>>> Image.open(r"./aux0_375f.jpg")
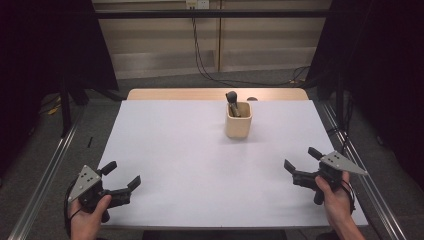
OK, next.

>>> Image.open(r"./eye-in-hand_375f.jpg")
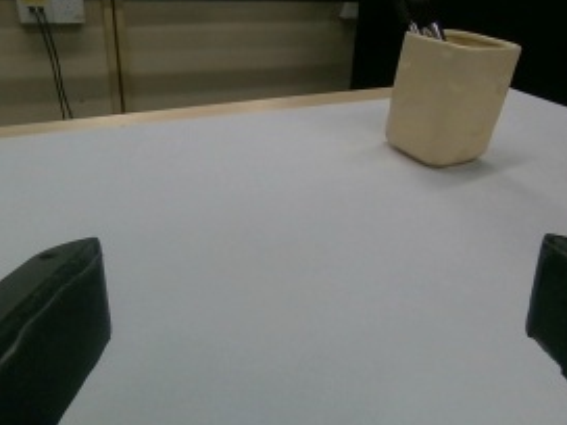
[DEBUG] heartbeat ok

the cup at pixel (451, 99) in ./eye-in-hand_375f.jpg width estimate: 3.9 inches.
